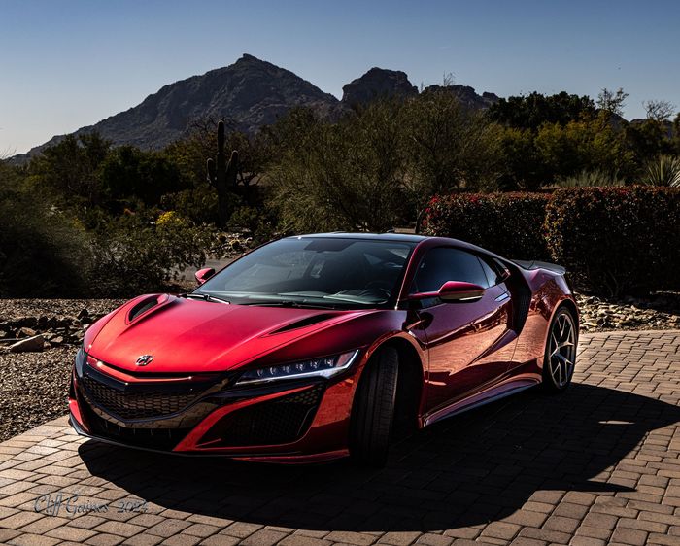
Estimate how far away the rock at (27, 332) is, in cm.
1029.7
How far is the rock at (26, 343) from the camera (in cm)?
921.9
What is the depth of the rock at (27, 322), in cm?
1087.5
